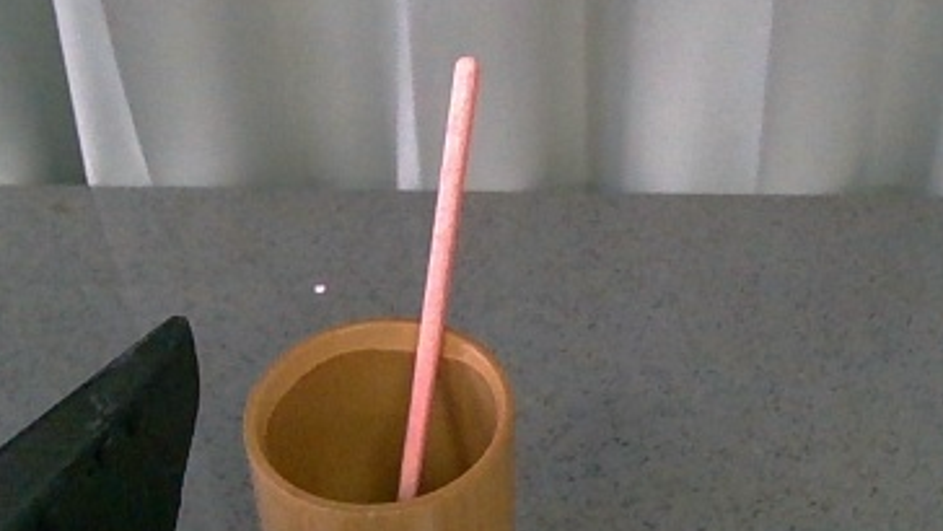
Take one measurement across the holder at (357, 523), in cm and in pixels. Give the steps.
Real size: about 7.4 cm
Edge pixels: (261, 525), (510, 521)
Apparent size = sqrt((510 - 261)^2 + (525 - 521)^2) = 249 px
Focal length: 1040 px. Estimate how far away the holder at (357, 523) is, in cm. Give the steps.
Depth = focal length * real size / apparent size = 1040 * 7.4 / 249 = 30.9 cm
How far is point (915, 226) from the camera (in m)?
0.614
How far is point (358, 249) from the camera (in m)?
0.603
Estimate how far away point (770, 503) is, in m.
0.438
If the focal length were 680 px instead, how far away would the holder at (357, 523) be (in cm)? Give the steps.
Depth = focal length * real size / apparent size = 680 * 7.4 / 249 = 20.2 cm
